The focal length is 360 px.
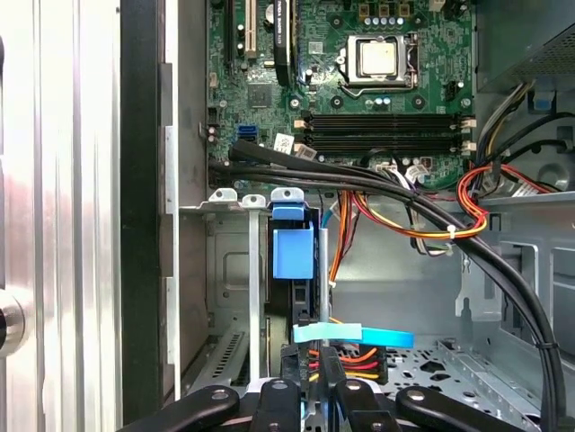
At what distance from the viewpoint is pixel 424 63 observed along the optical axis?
1.065 ft

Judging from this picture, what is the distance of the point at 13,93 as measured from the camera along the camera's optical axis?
349 mm

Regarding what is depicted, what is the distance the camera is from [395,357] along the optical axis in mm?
314

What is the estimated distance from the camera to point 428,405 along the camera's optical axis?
100 millimetres

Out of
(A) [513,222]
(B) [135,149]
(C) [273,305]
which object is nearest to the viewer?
(B) [135,149]

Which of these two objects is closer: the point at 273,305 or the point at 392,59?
the point at 273,305

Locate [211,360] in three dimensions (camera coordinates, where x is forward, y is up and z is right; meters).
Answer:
(0.264, -0.104, -0.057)

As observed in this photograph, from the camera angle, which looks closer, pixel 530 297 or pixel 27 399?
pixel 530 297

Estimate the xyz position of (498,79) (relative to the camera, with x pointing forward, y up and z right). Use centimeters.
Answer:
(30.6, 12.2, 18.3)

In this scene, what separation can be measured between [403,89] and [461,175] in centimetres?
9.5

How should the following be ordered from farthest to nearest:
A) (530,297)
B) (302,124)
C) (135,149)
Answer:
1. (302,124)
2. (530,297)
3. (135,149)

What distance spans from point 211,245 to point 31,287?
0.615 feet

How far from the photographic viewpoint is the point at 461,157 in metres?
0.324

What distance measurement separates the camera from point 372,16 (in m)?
0.325

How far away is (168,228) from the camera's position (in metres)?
0.178

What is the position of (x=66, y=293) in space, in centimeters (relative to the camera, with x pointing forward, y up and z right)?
(35.0, -7.3, -22.1)

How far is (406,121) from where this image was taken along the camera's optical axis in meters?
0.320

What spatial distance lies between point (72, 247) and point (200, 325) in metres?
0.158

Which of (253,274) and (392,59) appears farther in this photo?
(392,59)

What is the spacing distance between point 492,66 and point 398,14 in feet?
0.315

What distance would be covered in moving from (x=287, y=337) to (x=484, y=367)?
0.199 m

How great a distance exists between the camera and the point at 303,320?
190 mm

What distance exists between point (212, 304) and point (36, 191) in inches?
8.23
